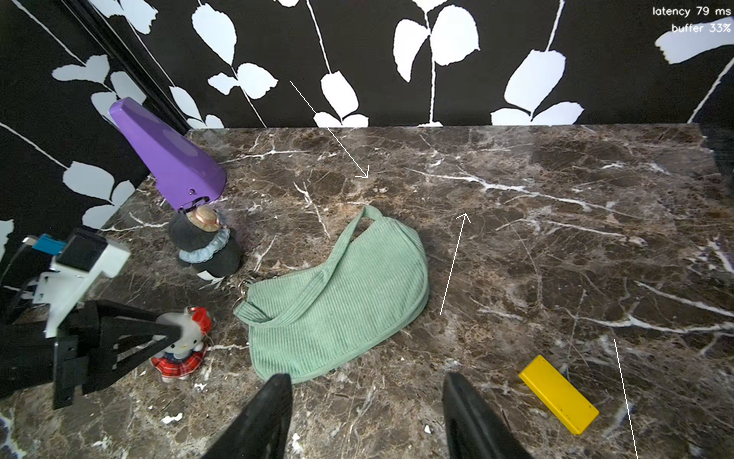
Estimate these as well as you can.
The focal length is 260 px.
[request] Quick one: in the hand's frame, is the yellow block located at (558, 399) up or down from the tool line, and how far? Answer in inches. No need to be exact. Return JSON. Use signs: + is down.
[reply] {"down_in": 6}
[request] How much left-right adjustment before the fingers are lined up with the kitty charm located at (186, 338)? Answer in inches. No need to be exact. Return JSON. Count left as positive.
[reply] {"left_in": 9}
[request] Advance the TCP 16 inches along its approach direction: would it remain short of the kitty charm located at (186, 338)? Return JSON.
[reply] {"estimate": false}
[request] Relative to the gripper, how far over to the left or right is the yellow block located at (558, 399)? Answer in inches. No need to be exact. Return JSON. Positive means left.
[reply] {"left_in": -7}
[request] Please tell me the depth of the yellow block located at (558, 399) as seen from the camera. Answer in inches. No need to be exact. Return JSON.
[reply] {"estimate_in": 10}
